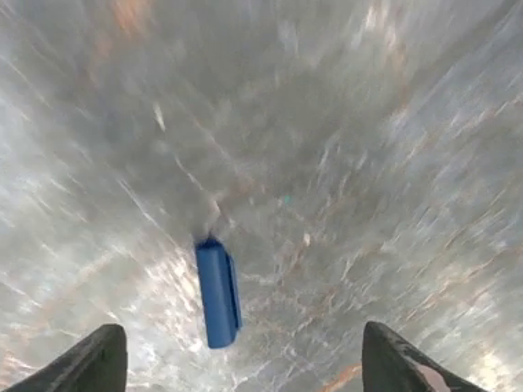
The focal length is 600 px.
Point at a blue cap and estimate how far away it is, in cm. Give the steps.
Location: (218, 292)
Opposite edges: (211, 234), (227, 346)
Apparent size = √((227 − 211)² + (346 − 234)²) = 113 px
True size ≈ 4.6 cm
Distance from the camera = focal length × true size / apparent size = 600 × 4.6 / 113 = 24.4 cm
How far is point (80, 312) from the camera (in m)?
0.23
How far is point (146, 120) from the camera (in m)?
0.21
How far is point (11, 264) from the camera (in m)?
0.22
